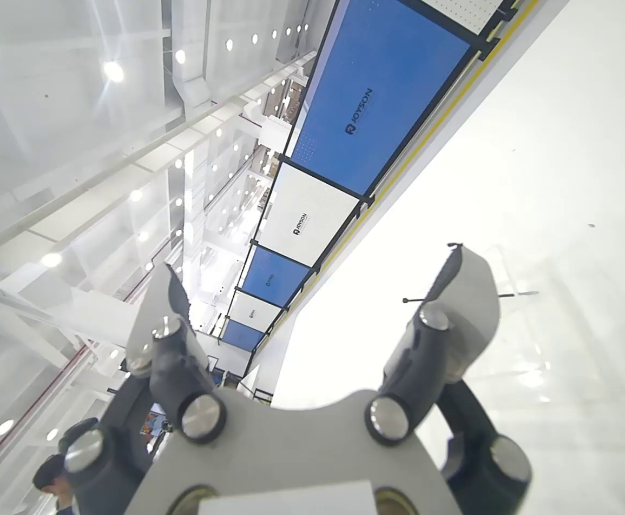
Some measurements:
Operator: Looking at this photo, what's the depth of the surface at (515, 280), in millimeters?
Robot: about 207 millimeters
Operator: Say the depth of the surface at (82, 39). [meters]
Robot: about 2.92 meters
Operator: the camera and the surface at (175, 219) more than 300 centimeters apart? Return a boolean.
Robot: true
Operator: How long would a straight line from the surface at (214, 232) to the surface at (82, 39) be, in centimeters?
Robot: about 378 centimeters
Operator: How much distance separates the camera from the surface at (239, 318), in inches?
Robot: about 185 inches
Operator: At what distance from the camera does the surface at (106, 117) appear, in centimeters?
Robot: about 370 centimeters
